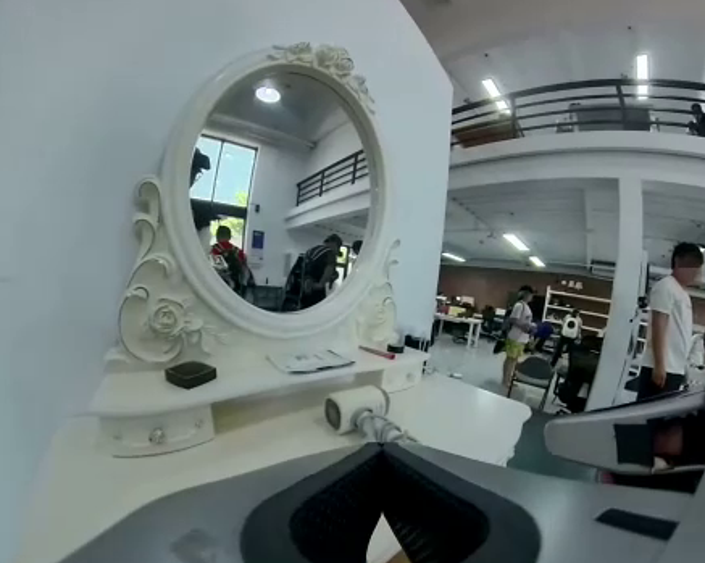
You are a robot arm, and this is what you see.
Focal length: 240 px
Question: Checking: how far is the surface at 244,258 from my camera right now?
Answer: 48 cm

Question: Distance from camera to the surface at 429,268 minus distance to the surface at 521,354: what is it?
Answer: -195 cm

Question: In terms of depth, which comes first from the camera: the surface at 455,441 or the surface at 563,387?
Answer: the surface at 455,441

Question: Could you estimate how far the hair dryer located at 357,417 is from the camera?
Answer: 38 cm

